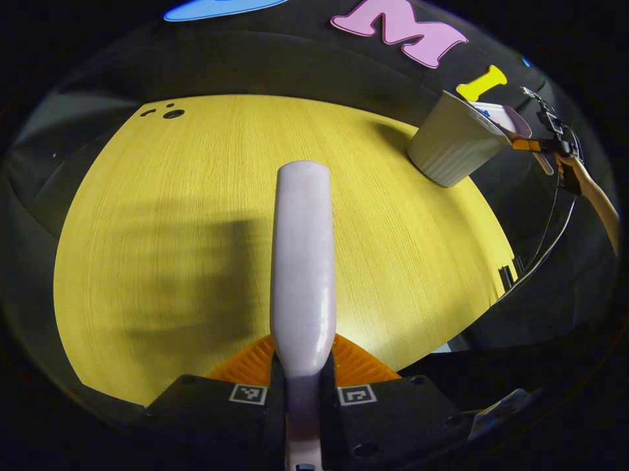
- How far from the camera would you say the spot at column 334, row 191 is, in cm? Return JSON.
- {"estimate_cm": 32.8}
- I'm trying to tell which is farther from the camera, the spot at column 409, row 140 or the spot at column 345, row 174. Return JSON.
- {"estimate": "spot at column 409, row 140"}
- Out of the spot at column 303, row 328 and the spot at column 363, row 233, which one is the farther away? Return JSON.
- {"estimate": "spot at column 363, row 233"}
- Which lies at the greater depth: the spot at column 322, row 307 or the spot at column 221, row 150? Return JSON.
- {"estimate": "spot at column 221, row 150"}
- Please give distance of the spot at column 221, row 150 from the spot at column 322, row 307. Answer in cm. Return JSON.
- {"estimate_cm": 32.8}
